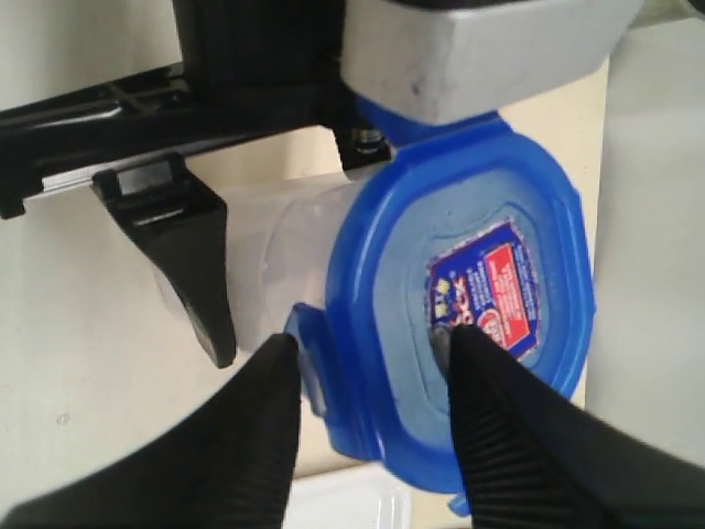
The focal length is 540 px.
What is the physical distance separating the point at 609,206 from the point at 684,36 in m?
0.159

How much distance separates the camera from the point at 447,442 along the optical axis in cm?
12.1

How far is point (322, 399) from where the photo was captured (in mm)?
116

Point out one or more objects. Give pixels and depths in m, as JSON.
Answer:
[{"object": "lid", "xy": [463, 220], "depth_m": 0.124}]

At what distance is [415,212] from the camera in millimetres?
115

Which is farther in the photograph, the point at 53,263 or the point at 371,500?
the point at 371,500

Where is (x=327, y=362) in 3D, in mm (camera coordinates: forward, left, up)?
(113, 5, -25)

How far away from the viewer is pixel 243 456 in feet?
0.238

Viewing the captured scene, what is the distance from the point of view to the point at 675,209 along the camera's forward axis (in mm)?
445

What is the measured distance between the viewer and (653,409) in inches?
17.73

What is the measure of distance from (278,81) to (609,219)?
366mm

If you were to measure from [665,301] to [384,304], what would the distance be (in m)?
0.421

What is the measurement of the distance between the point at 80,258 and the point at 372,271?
15.6cm

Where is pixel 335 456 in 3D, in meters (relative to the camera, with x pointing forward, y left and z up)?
(0.297, 0.009, -0.117)

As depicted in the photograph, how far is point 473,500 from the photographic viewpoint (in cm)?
10.1

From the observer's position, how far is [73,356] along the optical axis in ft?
0.718

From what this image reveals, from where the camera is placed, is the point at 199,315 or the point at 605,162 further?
the point at 605,162

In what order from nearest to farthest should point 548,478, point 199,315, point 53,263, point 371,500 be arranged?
1. point 548,478
2. point 199,315
3. point 53,263
4. point 371,500
